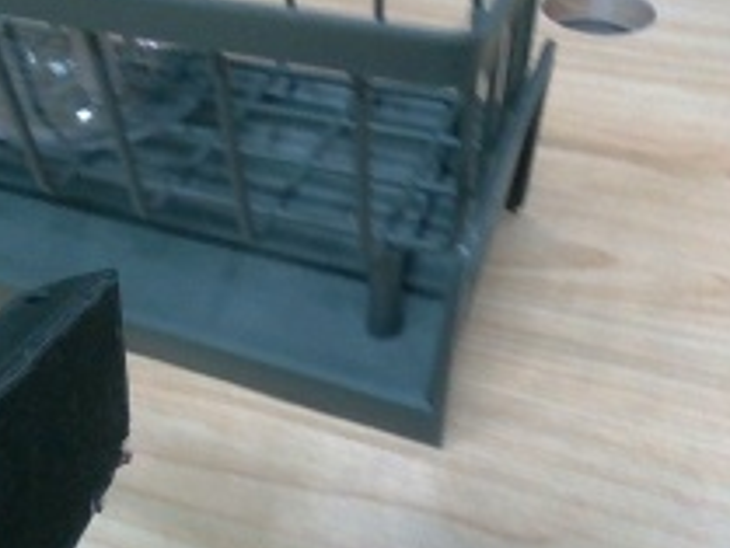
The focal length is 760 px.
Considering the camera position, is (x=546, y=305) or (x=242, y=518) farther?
(x=546, y=305)

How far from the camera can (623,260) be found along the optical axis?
0.733 feet

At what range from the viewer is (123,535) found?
165 millimetres

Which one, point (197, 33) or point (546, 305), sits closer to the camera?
point (197, 33)

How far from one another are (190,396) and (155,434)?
13 mm

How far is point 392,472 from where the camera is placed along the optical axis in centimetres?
17.5

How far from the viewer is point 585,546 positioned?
161 mm

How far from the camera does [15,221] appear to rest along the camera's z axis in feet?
0.70

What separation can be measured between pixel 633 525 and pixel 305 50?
12.1 cm

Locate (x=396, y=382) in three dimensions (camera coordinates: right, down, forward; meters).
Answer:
(0.007, 0.025, 0.177)

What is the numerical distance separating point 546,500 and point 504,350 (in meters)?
0.04

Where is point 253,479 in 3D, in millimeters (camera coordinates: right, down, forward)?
(-26, 47, 174)

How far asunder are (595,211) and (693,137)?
59 millimetres

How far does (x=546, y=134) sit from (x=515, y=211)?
4.6 cm

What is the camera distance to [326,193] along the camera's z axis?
0.20 m

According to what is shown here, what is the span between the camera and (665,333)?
0.20m

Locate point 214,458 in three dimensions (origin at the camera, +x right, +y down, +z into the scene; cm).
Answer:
(-3.5, 4.4, 17.8)

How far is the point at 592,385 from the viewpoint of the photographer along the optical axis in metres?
0.19

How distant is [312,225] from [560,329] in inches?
2.84

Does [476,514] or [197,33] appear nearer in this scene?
[197,33]

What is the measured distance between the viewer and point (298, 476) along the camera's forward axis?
0.573 feet

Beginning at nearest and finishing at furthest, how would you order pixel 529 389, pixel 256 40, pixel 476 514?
1. pixel 256 40
2. pixel 476 514
3. pixel 529 389

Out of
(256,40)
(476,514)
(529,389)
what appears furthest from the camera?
(529,389)
